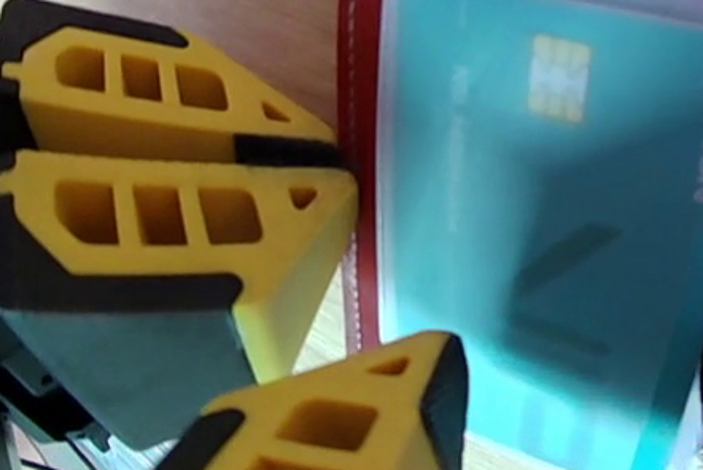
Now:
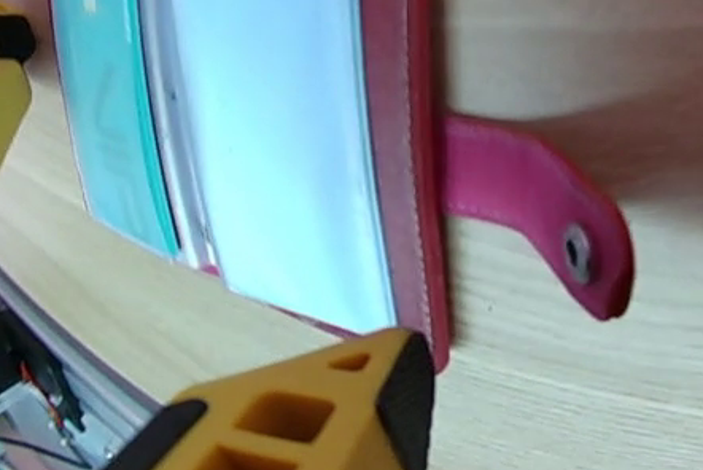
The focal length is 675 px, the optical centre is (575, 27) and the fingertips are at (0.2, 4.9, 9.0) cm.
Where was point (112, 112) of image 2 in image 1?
[569, 301]
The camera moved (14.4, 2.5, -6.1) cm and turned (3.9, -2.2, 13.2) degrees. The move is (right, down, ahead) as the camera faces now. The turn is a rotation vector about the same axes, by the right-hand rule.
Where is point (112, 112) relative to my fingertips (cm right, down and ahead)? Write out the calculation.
In image 1: (569, 301)
Lens distortion: too large to triangulate
Depth by eye ≈ 15.5 cm
Right of the camera ≈ -13.3 cm
Down from the camera ≈ 2.4 cm
From the fingertips = (right, down, depth) - fingertips = (-13.3, 2.4, 15.5) - (0.2, 4.9, 9.0) = (-13.5, -2.5, 6.5) cm
Between the fingers? no
